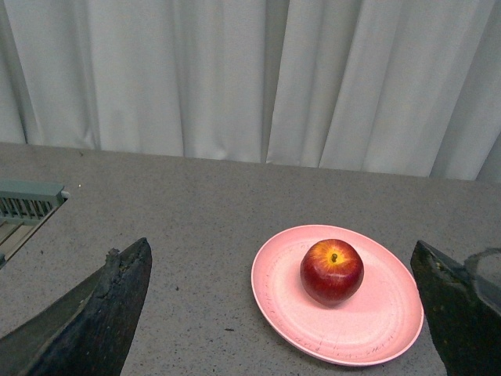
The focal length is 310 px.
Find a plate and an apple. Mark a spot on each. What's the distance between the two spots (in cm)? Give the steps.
Plate: pixel (373, 327), depth ≈ 38.8 cm
Apple: pixel (331, 264), depth ≈ 38.5 cm
Difference in the image plane ≈ 9.5 cm
Depth difference = 38.8 − 38.5 = 0.3 cm
Straight-line distance = √(difference in the image plane² + depth difference²) = √(9.5² + 0.3²) = 9.5 cm
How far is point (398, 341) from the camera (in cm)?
36.4
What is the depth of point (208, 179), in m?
0.676
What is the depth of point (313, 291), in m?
0.389
